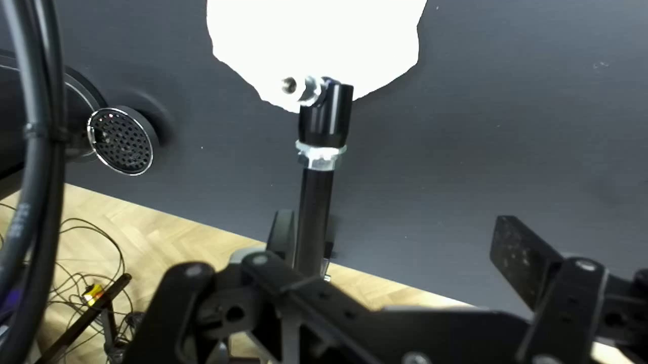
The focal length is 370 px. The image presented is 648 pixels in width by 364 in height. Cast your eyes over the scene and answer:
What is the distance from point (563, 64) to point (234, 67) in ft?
1.11

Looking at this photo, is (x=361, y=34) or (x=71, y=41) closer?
(x=361, y=34)

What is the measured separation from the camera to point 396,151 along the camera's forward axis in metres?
0.43

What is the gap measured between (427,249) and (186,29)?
395mm

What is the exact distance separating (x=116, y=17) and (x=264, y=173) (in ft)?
0.80

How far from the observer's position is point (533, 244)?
0.431 ft

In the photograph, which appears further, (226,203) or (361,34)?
(226,203)

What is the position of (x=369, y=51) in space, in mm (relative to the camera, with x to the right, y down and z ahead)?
(45, -136, 380)

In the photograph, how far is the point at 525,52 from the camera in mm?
356

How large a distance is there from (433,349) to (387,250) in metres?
0.44

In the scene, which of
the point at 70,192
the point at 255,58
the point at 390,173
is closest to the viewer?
the point at 255,58

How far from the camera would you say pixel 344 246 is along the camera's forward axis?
1.692ft

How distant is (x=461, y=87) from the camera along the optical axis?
38.3 centimetres

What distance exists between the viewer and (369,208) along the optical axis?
18.80 inches

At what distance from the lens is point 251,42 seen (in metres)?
0.40

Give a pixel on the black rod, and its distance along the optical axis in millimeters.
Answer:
[315, 212], 233 millimeters

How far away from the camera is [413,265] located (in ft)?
1.66

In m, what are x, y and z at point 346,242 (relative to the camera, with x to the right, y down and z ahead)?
(0.028, 0.081, 0.512)
